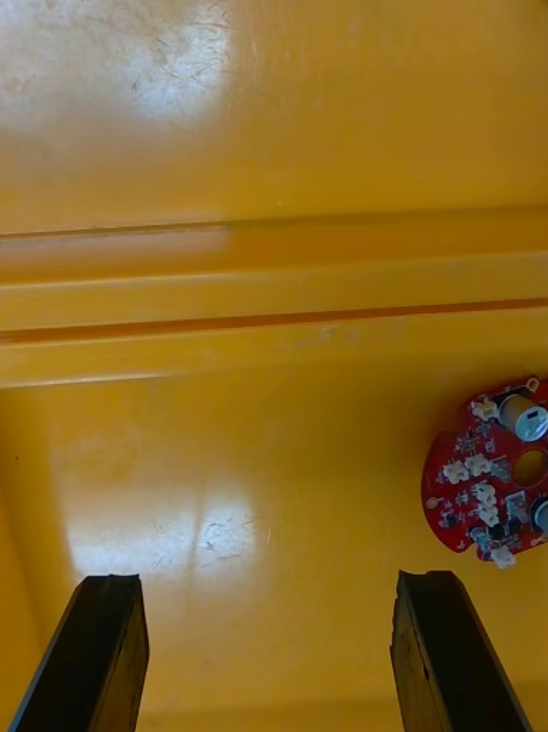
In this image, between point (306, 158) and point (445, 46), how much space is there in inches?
2.58

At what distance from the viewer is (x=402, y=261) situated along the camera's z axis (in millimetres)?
168

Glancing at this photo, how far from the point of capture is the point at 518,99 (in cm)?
21.0

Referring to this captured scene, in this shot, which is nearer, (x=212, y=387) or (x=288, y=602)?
(x=212, y=387)

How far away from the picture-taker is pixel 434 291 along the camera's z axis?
17.2 centimetres

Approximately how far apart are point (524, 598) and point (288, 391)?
0.577 feet

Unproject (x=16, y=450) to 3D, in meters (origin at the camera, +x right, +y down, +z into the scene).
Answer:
(-0.117, 0.038, 0.257)

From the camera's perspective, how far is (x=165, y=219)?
0.729 feet

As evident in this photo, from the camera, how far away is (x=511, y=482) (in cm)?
26.3

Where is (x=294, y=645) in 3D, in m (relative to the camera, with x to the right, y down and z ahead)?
(0.011, 0.147, 0.308)

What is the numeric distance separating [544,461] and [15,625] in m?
0.264

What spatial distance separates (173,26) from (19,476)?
0.203m

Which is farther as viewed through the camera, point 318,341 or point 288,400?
point 288,400

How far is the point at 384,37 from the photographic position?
0.200 m

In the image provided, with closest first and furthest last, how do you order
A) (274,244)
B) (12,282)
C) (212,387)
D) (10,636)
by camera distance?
(12,282) → (274,244) → (212,387) → (10,636)

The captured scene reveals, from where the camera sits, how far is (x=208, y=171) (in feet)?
0.707

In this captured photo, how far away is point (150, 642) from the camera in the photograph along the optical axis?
304mm
